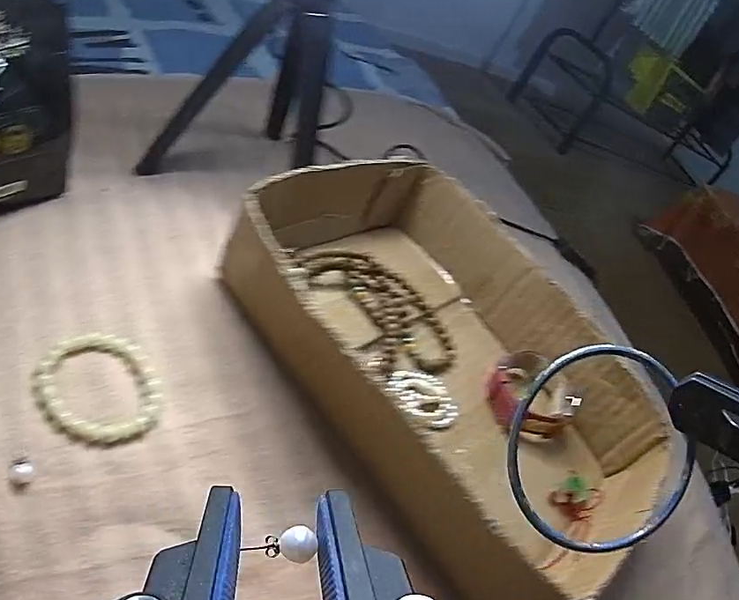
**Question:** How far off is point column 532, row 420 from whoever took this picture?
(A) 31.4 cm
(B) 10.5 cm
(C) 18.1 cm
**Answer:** A

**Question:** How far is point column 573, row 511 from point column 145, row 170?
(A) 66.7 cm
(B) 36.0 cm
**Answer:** B

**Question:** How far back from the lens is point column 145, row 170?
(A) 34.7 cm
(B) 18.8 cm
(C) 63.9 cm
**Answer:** A

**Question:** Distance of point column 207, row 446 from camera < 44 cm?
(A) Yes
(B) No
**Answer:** A

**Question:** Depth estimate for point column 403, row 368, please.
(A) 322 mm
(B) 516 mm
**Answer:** A

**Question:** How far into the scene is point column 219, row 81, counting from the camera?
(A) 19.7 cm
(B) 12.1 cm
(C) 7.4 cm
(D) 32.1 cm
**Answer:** D

